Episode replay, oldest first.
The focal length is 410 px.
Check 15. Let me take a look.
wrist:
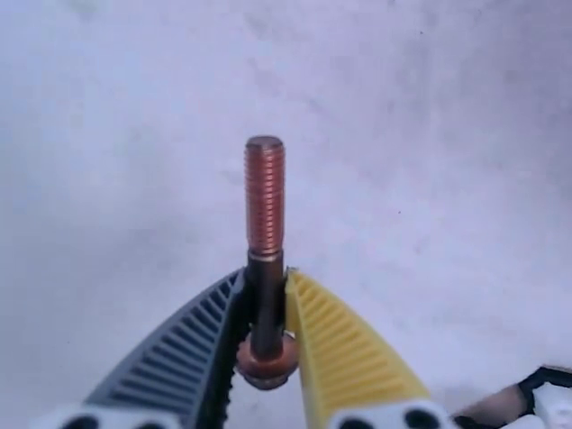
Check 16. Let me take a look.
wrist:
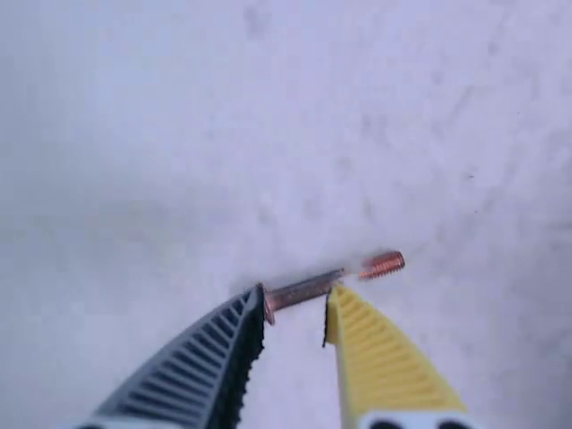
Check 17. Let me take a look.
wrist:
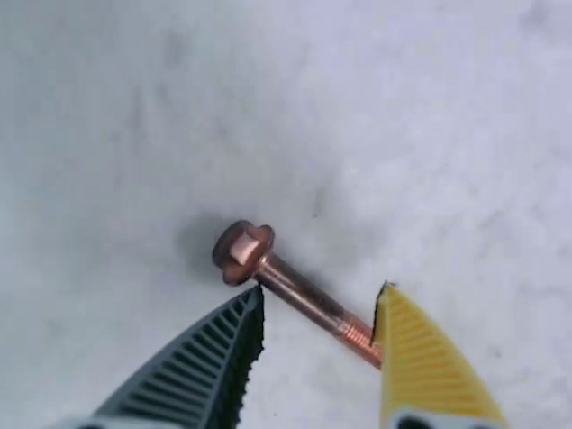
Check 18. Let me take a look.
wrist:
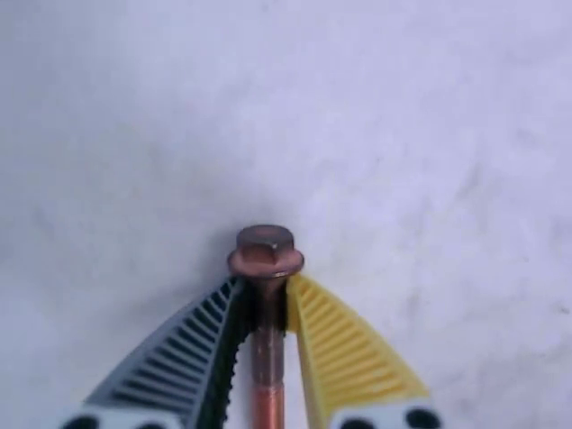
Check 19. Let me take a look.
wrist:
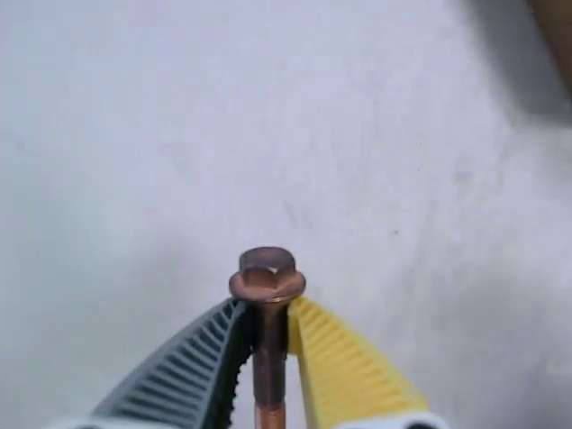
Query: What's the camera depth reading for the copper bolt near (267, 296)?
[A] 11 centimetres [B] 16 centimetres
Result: A
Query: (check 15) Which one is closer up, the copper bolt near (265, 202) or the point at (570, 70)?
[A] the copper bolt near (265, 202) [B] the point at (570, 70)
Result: A
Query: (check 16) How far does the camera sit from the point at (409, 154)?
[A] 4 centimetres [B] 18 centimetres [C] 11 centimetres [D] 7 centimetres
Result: B
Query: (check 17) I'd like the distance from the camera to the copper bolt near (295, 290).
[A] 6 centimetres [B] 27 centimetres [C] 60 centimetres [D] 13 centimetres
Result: D
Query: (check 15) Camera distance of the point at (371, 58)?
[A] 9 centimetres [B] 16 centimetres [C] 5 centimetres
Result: B
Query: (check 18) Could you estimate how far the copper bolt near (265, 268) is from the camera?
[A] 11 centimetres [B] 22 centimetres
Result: A
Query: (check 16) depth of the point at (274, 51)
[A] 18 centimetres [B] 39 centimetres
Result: A
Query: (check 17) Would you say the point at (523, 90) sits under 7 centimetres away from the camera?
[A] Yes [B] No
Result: B
